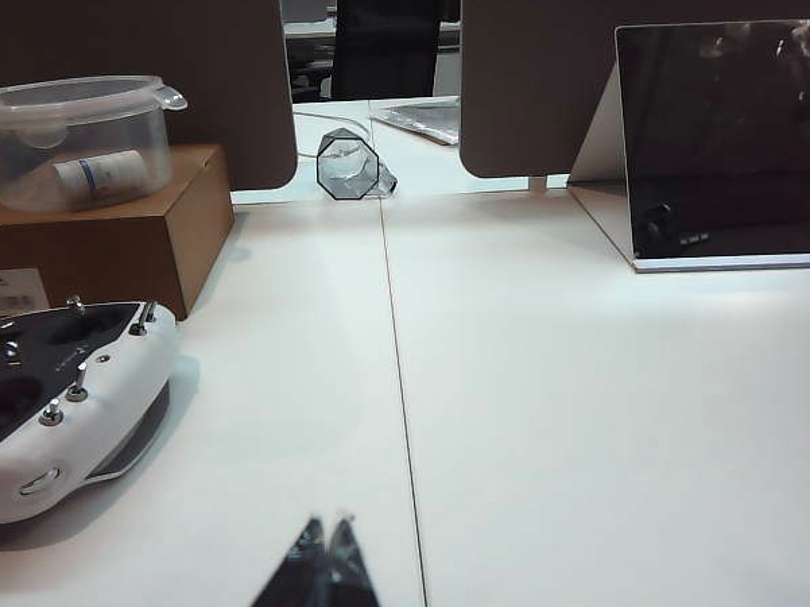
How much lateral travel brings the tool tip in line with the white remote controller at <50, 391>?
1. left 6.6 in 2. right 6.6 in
1
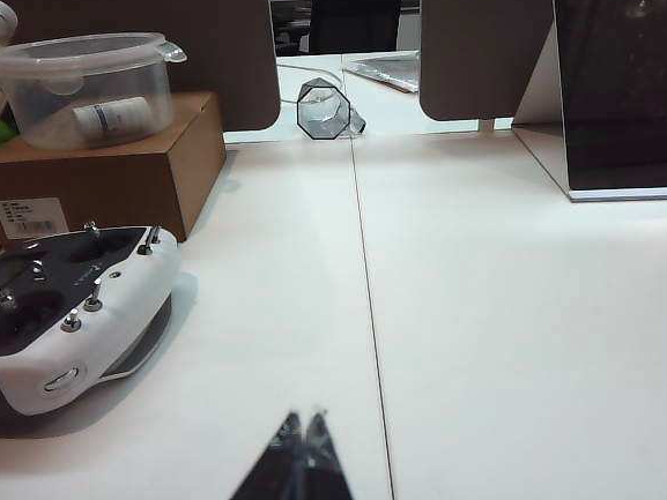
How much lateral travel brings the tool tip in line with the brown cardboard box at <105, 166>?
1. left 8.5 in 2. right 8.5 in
1
